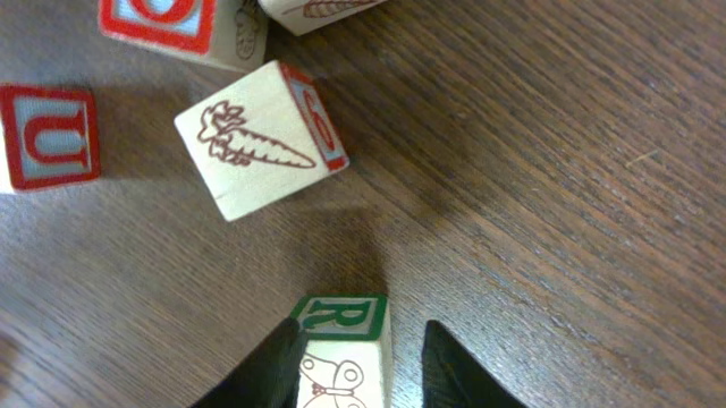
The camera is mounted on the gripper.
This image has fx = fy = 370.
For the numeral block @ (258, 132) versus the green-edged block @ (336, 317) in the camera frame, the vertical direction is up.
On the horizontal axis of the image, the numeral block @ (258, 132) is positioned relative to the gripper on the left.
